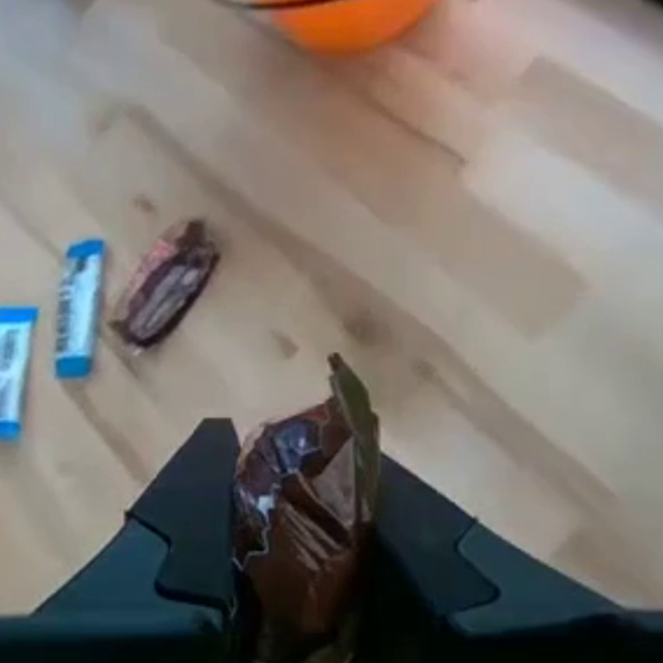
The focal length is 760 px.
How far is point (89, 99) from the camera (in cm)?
56.0
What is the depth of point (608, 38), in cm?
41.9
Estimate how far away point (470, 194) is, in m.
0.431
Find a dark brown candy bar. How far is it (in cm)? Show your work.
Pixel: (176, 269)
Endpoints: (126, 341), (205, 228)
Size in pixels = sqrt((205 - 126)**2 + (341 - 228)**2) = 138 px
Physical size ~ 8.6 cm
Distance from the camera = focal length * physical size / size in pixels = 760 * 8.6 / 138 = 47.4 cm
